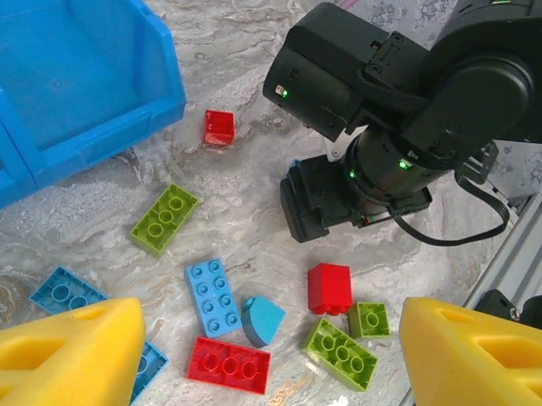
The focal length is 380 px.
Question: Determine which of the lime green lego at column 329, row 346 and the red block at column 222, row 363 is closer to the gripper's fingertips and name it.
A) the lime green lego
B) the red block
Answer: B

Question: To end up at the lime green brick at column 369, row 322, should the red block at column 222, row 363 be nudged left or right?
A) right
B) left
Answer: A

